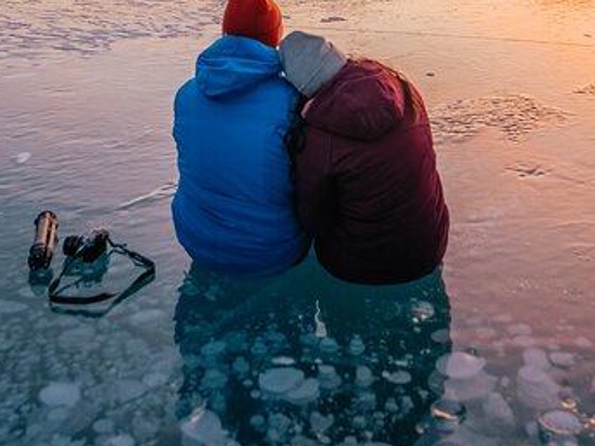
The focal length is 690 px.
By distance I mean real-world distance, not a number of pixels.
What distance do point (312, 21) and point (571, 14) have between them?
22.5 feet

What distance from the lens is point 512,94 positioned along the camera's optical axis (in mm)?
10225

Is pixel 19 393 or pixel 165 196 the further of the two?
pixel 165 196

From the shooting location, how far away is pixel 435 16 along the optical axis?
708 inches

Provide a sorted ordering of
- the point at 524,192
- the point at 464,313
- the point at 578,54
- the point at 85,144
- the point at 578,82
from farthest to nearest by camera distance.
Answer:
the point at 578,54 → the point at 578,82 → the point at 85,144 → the point at 524,192 → the point at 464,313

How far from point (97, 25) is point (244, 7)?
13.9 metres

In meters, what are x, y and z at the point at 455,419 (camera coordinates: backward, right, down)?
(-3.64, 0.83, 1.03)

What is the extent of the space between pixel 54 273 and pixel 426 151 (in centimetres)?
290

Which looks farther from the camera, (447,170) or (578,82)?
(578,82)

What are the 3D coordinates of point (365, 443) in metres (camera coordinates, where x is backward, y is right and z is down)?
(-3.48, 0.34, 1.11)

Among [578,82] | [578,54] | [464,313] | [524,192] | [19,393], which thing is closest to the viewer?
[19,393]

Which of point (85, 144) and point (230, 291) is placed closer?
point (230, 291)

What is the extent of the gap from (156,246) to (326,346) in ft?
6.68

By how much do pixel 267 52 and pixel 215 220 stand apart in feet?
4.01

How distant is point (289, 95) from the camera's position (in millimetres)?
4377

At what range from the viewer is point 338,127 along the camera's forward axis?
415cm

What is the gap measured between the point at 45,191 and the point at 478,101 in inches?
239

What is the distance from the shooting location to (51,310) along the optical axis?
15.6 ft

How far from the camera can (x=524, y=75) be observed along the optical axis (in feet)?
37.4

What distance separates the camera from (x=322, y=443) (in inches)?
137

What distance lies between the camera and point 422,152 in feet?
14.4

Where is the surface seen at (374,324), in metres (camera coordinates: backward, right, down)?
(-4.54, 0.50, 0.66)

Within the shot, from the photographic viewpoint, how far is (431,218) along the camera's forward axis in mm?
4692
